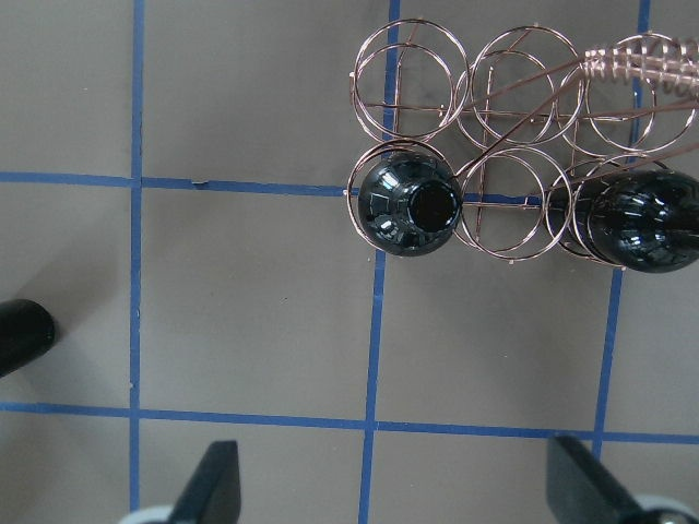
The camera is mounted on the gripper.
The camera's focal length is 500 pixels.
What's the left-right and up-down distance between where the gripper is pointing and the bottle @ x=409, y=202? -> 1.5 centimeters to the right / 7.9 centimeters up
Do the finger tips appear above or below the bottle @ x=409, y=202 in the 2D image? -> below
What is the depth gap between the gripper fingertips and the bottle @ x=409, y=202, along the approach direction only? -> approximately 9.3 centimeters
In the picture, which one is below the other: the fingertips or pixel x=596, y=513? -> pixel x=596, y=513
